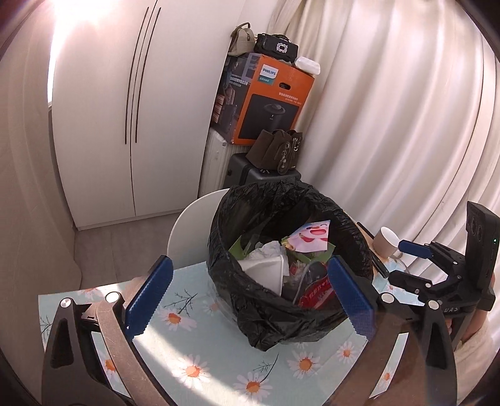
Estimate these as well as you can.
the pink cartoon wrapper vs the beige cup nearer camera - the pink cartoon wrapper
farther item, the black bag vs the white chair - the white chair
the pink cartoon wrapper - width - 0.070 metres
